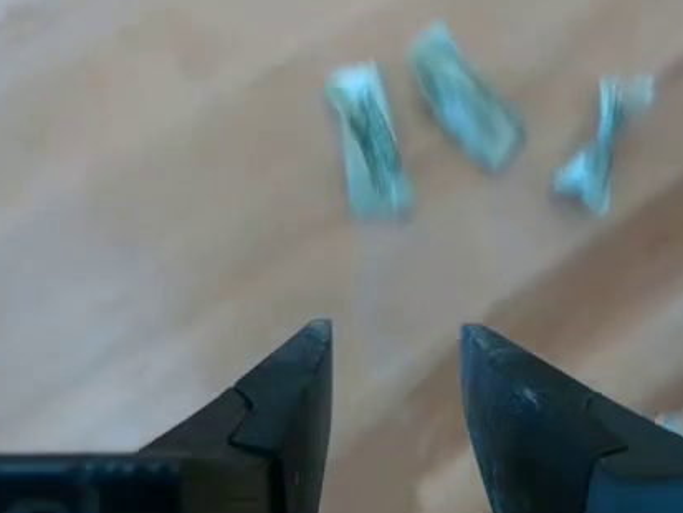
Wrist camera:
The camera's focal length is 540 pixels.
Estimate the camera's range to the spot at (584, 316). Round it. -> 23 cm
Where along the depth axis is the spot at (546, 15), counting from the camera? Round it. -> 24 cm
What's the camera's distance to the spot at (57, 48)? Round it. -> 22 cm
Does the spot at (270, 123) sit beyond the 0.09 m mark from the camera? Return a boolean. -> true
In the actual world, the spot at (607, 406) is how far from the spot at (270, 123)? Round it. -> 18 cm
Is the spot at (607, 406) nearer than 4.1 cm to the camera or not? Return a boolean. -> false
